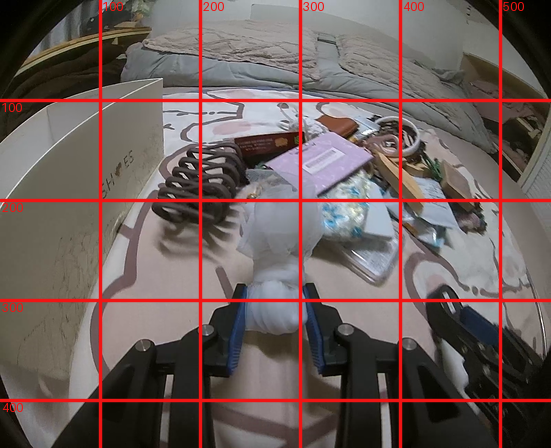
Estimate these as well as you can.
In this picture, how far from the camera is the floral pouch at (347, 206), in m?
It's about 0.163 m away.
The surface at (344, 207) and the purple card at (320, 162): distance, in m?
My estimate is 0.061 m.
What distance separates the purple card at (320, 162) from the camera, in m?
0.197 m from the camera.
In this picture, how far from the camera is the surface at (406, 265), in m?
Approximately 0.171 m.
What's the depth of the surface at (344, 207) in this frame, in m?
About 0.163 m.
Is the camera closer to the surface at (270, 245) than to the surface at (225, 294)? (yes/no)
Yes
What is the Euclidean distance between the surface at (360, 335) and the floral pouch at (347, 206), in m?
approx 0.116 m
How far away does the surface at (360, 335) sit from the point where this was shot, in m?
Close to 0.069 m.
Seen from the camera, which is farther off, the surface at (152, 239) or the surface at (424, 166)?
The surface at (424, 166).
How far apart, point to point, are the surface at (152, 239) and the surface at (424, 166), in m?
Roughly 0.353 m in a straight line.
